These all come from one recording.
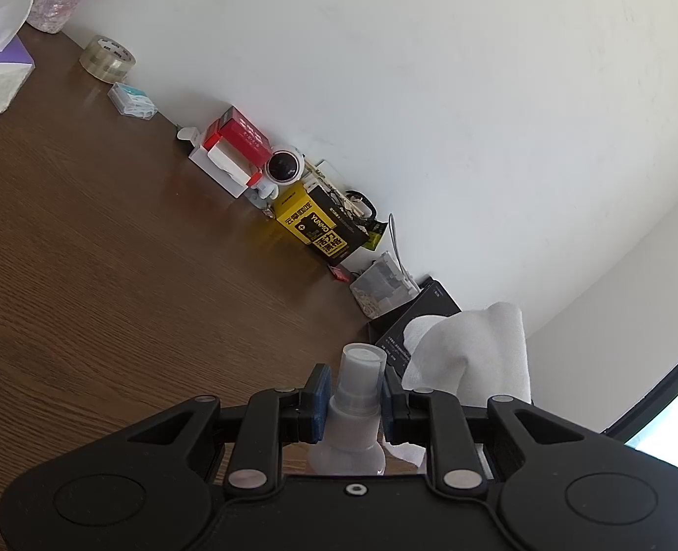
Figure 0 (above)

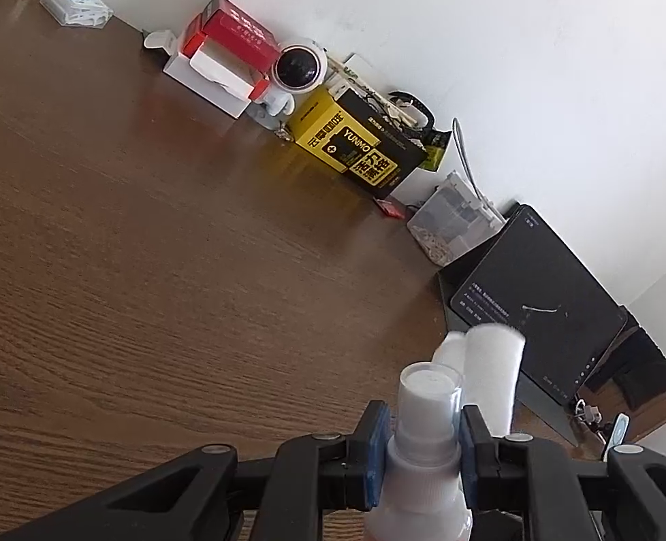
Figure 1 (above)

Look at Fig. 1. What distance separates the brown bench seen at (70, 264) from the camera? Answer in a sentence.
From the lens, the brown bench seen at (70, 264) is about 26.2 cm away.

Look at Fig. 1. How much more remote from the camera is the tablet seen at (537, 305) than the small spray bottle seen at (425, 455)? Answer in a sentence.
The difference in camera distance, the tablet seen at (537, 305) minus the small spray bottle seen at (425, 455), is 58.5 cm.

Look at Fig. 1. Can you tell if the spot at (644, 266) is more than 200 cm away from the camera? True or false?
False

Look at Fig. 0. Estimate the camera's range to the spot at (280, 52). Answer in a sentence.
The spot at (280, 52) is at a depth of 57.0 cm.

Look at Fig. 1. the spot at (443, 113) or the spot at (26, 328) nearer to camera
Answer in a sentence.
For the spot at (443, 113) versus the spot at (26, 328), closer to the camera is the spot at (26, 328).

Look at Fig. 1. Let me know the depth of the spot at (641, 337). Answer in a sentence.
The range from the camera to the spot at (641, 337) is 125.6 cm.

